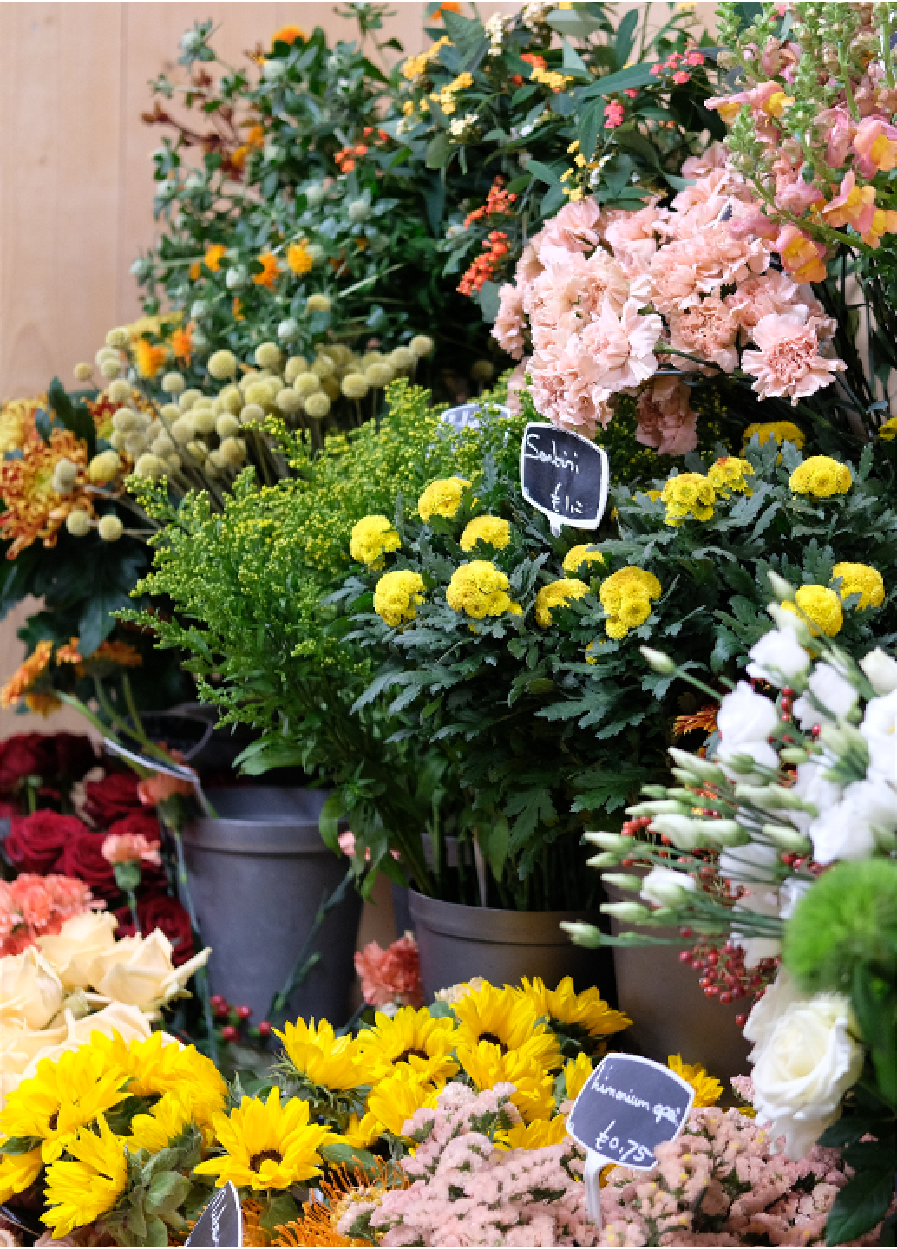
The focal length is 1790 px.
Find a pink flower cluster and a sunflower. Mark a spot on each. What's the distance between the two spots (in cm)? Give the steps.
Pink flower cluster: at (660, 311), depth ≈ 149.9 cm
Sunflower: at (268, 1144), depth ≈ 131.6 cm
Difference in the image plane ≈ 71.4 cm
Depth difference = 149.9 - 131.6 = 18.3 cm
Total distance = √(difference in the image plane² + depth difference²) = √(71.4² + 18.3²) = 73.7 cm
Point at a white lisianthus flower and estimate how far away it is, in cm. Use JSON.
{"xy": [804, 1069], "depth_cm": 108.3}
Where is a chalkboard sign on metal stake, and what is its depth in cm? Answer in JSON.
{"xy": [627, 1118], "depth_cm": 122.5}
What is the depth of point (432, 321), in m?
2.044
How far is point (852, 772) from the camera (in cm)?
110.3
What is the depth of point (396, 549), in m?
1.515
